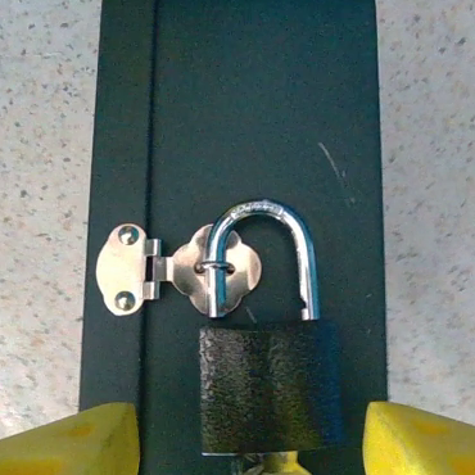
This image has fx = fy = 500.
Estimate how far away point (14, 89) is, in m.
0.272
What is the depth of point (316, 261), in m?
0.128
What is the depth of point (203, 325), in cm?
12.5
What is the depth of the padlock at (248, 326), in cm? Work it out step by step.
Real size ≈ 2.9 cm
Edges: (201, 329), (330, 323)
Size in pixels = √((330 - 201)² + (329 - 323)²) = 129 px
Depth = focal length × real size / size in pixels = 500 × 2.9 / 129 = 11.2 cm
